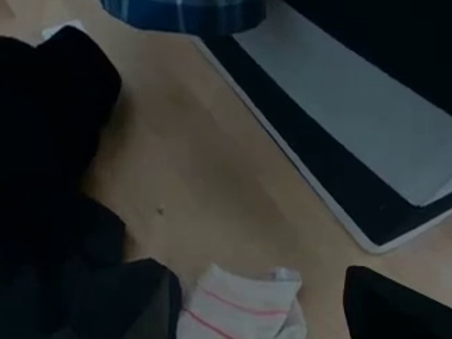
Q1. How far off is the garment located at (242, 325) from the hand's fingertips, in mm?
A1. 167

